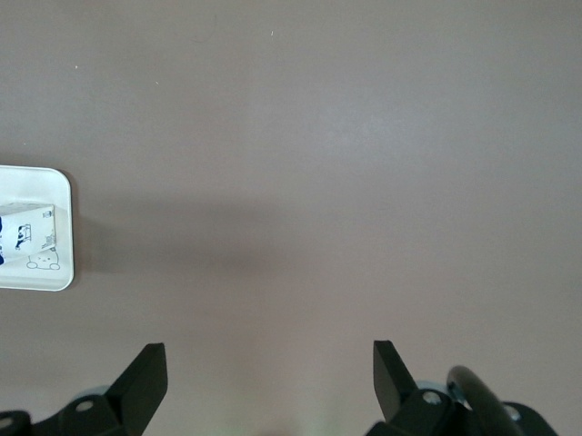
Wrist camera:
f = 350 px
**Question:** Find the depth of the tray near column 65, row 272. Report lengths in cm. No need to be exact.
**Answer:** About 63 centimeters.

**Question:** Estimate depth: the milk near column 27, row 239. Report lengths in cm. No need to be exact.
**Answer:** About 55 centimeters.

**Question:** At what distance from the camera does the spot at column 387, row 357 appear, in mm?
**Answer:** About 132 millimeters.

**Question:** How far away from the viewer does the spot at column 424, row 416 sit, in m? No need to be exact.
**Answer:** About 0.10 meters.

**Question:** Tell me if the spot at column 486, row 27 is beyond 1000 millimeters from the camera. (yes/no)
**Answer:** No.

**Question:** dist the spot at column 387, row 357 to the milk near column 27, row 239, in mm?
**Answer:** About 622 millimeters.

